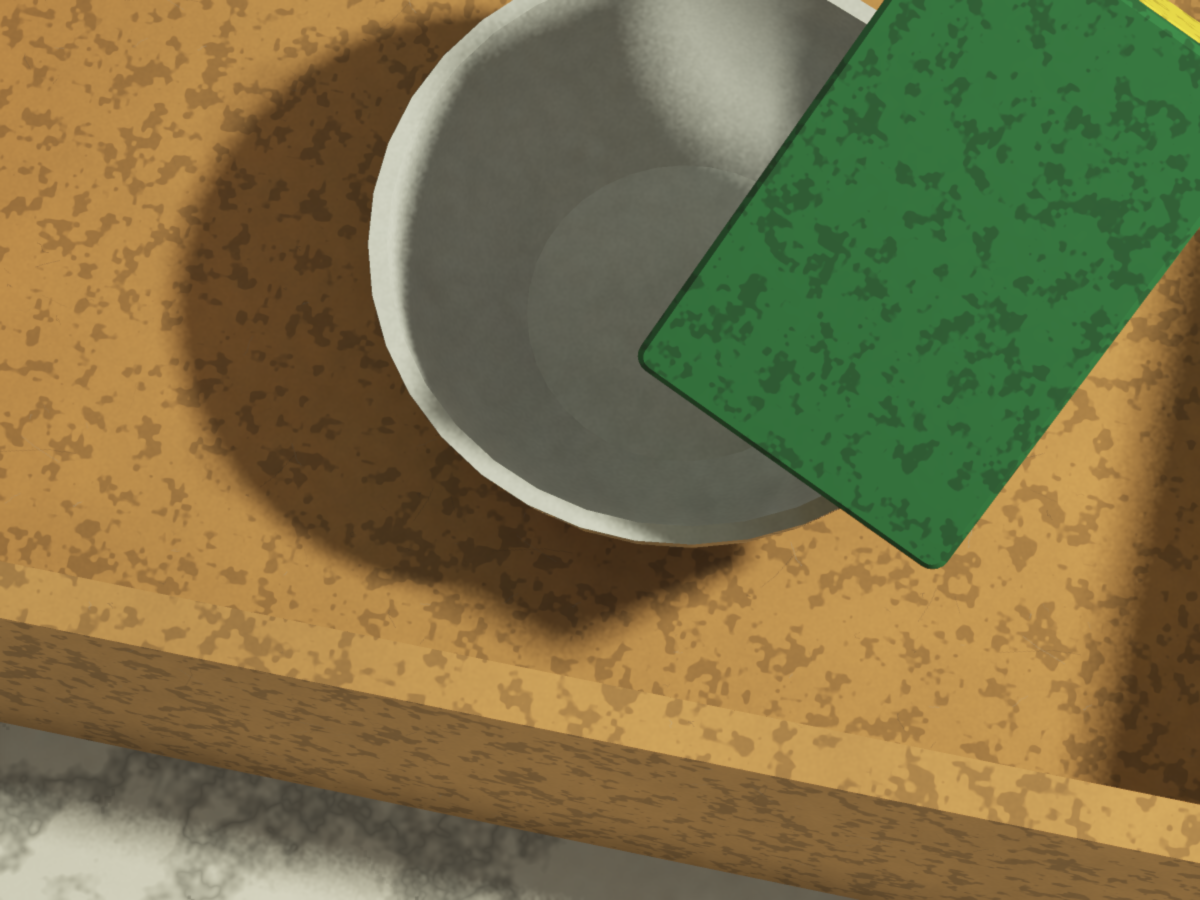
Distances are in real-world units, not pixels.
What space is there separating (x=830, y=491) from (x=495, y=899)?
9.9cm

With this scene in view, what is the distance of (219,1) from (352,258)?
5.5 cm

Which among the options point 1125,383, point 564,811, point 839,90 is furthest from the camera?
point 1125,383

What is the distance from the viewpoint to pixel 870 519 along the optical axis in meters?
0.51

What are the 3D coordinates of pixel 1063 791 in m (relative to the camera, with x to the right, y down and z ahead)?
(0.066, 0.049, 0.488)

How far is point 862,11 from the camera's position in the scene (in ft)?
1.86

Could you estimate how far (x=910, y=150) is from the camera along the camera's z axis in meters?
0.49

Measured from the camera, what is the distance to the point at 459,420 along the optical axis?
553 mm

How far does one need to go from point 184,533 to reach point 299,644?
0.09 meters

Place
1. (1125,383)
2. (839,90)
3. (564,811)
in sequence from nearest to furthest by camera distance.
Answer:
(839,90) < (564,811) < (1125,383)

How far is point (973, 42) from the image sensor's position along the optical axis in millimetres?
490

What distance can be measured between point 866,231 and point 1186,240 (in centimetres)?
4.6

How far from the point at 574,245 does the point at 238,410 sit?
0.06m

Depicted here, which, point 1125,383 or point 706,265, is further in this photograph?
point 1125,383

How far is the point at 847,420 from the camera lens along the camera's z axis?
0.51 meters

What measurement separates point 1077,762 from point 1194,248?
0.308ft

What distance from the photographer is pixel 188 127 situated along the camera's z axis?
1.972 feet

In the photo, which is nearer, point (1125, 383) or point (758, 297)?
point (758, 297)

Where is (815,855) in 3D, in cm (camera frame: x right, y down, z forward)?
(3.4, 6.3, 53.4)

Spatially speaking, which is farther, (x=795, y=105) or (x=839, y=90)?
(x=795, y=105)

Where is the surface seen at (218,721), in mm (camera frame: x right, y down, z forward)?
(-60, 42, 534)

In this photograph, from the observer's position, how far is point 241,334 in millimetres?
589

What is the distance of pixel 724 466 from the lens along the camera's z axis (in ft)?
1.88
